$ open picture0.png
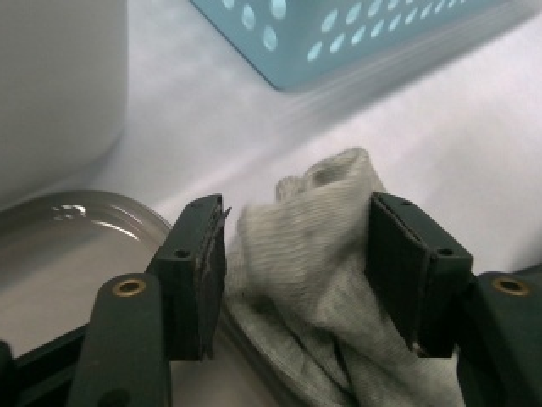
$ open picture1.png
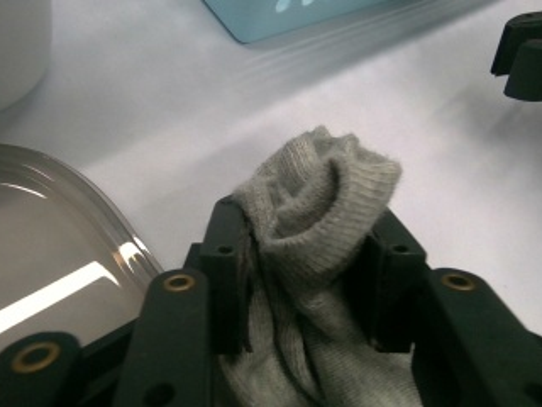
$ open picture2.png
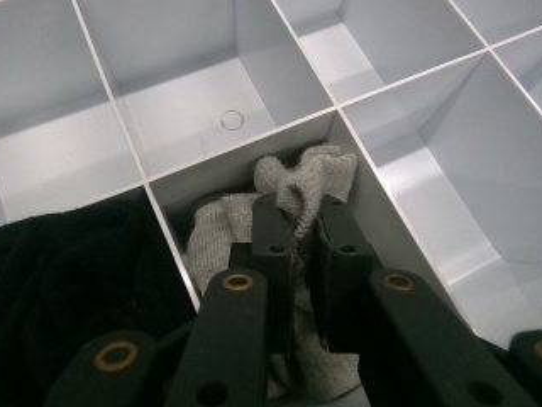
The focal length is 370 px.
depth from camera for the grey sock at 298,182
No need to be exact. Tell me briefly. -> About 82 mm.
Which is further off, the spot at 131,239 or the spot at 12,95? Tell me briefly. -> The spot at 12,95 lies farther out.
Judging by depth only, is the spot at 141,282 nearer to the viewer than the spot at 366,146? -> yes
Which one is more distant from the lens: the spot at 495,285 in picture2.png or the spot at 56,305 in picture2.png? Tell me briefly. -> It's the spot at 495,285 in picture2.png.
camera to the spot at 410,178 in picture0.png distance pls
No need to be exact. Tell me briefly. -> 170 mm from the camera.
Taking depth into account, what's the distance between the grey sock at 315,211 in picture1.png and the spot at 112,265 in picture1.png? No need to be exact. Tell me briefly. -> Straight line: 56 mm.
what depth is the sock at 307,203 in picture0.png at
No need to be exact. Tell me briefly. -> 87 mm.
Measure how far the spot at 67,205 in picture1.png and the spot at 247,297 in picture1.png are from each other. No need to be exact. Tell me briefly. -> ~56 mm
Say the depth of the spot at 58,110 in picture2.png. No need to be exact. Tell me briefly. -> 163 mm or so.
